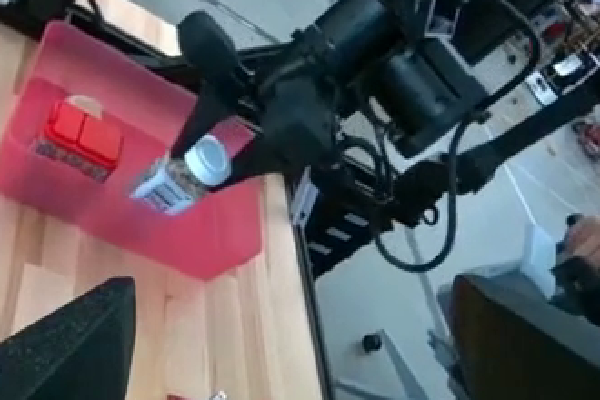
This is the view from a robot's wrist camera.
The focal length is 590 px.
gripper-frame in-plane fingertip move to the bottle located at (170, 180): Left by 7.2 cm, down by 9.9 cm.
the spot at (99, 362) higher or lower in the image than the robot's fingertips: Lower.
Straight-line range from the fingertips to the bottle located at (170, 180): 38.5 cm.
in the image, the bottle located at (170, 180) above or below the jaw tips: Above.
